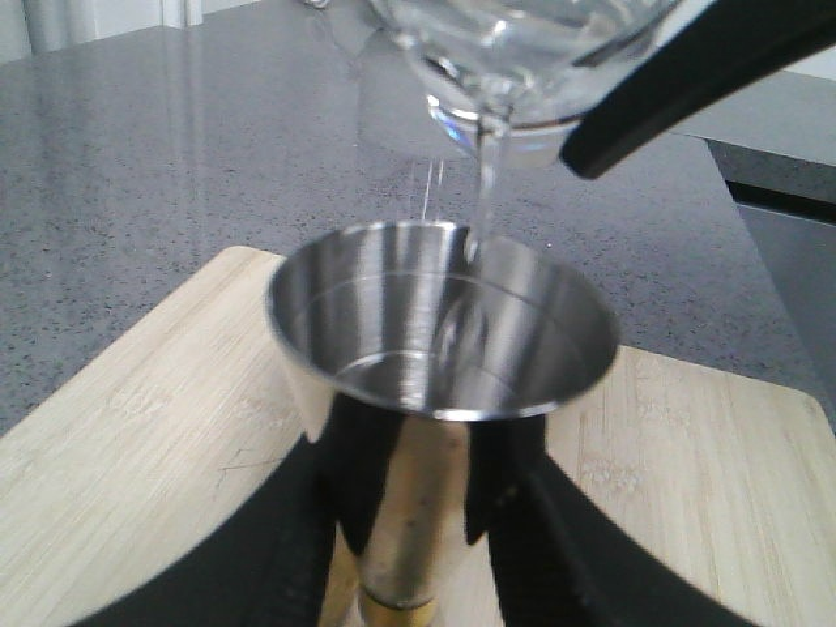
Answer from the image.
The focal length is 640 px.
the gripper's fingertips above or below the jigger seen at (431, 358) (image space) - below
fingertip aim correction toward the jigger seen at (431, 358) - 0.1 in to the right, 0.7 in up
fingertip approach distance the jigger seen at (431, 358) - 0.3 in
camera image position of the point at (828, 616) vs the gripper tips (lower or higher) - lower
